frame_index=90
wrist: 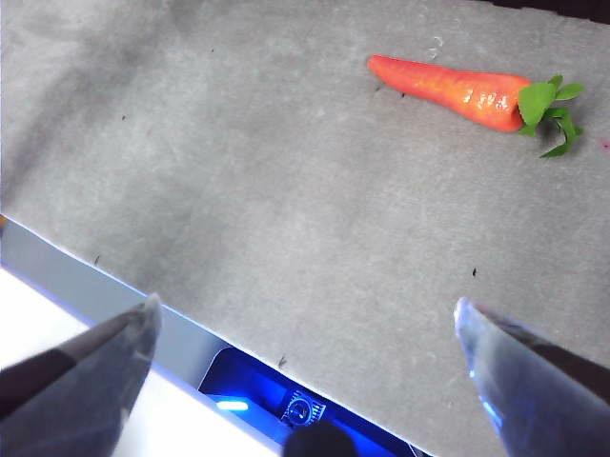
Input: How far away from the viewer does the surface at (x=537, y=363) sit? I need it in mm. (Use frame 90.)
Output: Looks like 96 mm.
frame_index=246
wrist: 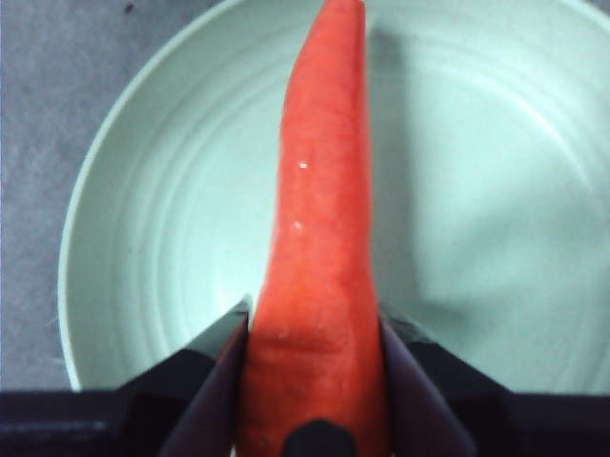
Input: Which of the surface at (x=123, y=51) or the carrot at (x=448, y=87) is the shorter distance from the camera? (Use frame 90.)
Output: The carrot at (x=448, y=87) is in front.
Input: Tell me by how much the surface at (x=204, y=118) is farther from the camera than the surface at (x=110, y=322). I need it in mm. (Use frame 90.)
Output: Looks like 323 mm.
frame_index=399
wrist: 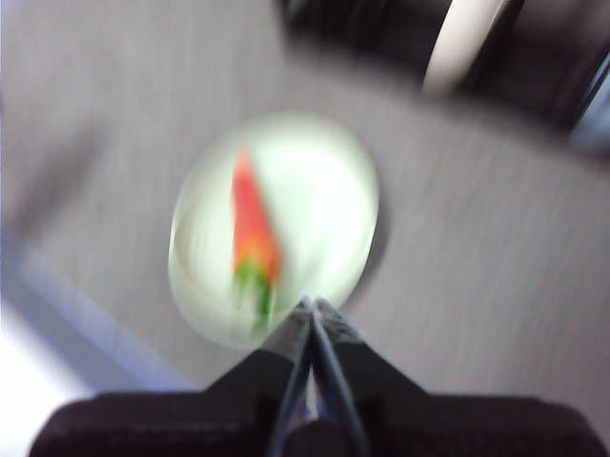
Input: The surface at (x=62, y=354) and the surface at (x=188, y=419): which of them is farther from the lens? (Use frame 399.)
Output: Farther: the surface at (x=62, y=354)
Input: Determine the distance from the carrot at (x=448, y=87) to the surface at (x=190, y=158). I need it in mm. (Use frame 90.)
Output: About 247 mm, straight-line.
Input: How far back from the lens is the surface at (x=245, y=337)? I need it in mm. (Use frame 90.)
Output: About 356 mm.
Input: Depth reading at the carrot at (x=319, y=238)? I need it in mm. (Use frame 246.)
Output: Around 105 mm.
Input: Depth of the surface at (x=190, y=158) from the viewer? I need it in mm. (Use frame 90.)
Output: It's 426 mm away.
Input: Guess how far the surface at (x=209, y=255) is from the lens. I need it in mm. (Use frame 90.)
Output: The surface at (x=209, y=255) sits about 388 mm away.
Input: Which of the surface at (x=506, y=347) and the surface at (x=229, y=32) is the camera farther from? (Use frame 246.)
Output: That's the surface at (x=229, y=32).
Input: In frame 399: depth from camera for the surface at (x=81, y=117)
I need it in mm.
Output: It's roughly 563 mm from the lens.
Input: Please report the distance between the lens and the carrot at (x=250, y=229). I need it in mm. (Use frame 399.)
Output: Roughly 403 mm from the viewpoint.
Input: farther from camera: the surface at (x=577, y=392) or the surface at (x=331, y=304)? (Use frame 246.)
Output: The surface at (x=577, y=392) is more distant.
